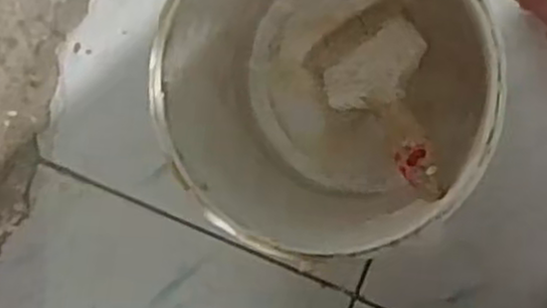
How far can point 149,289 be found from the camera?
62.0 cm

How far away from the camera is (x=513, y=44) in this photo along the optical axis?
1.758ft

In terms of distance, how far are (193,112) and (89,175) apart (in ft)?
0.683

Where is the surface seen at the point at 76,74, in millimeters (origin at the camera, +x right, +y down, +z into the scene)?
(-155, -63, 605)

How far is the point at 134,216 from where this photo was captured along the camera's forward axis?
0.618 meters

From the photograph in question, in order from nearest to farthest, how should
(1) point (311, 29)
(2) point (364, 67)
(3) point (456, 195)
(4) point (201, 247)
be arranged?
(3) point (456, 195), (2) point (364, 67), (1) point (311, 29), (4) point (201, 247)

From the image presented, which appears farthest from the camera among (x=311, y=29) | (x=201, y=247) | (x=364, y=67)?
(x=201, y=247)

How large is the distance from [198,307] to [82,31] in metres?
0.236

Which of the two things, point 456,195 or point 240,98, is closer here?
point 456,195

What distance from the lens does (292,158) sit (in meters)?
0.568

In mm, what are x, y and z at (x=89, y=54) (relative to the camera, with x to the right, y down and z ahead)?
(-144, -78, 600)

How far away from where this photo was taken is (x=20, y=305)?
0.642m

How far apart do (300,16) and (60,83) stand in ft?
0.659

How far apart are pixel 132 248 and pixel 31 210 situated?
0.290 feet

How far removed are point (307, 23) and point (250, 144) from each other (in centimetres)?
10.2

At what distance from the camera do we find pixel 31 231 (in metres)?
0.633

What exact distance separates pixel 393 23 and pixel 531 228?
18.7 centimetres

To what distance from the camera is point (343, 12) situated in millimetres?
552

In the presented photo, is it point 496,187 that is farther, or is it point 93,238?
point 93,238

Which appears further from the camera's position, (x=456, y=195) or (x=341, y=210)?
(x=341, y=210)

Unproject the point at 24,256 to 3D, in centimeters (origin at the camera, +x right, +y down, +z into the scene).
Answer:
(-20.2, 8.2, 63.7)

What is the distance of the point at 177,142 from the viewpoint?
0.403 metres

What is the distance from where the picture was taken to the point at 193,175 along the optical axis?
0.406 metres
